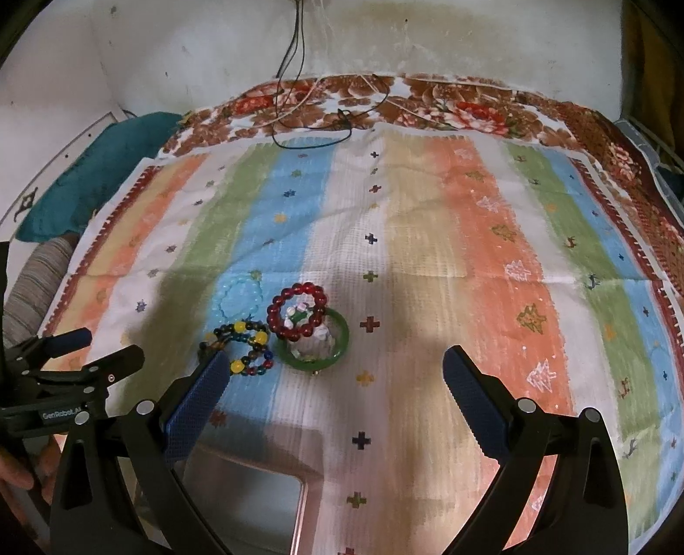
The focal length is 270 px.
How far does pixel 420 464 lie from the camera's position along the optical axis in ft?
0.580

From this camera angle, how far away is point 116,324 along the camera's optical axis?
0.292 meters

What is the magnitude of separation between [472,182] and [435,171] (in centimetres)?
6.7

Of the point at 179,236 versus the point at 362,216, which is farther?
the point at 179,236

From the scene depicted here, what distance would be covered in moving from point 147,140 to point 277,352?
863 millimetres

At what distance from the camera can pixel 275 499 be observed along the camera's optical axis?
4.94 inches

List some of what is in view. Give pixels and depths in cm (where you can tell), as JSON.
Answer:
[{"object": "striped cloth", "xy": [429, 237], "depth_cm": 32.6}, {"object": "teal cushion", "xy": [93, 185]}, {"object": "green bangle", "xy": [329, 355]}, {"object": "shiny metal tin", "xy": [250, 503]}]

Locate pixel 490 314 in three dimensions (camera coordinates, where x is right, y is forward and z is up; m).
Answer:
(0.159, 0.254, -0.040)

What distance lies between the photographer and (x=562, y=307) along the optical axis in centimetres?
24.5

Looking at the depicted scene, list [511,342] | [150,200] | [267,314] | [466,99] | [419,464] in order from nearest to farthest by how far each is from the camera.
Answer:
[419,464] → [511,342] → [267,314] → [150,200] → [466,99]

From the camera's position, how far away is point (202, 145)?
62.6 centimetres

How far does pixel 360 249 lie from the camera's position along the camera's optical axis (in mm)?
324

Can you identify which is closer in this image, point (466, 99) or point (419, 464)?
point (419, 464)

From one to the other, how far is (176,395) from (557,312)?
357 millimetres

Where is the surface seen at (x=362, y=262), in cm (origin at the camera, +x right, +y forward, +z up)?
(2.4, 31.2, 1.7)

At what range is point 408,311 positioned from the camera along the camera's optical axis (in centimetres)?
26.8

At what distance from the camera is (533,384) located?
20.3 centimetres

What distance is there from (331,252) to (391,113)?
47.3 cm
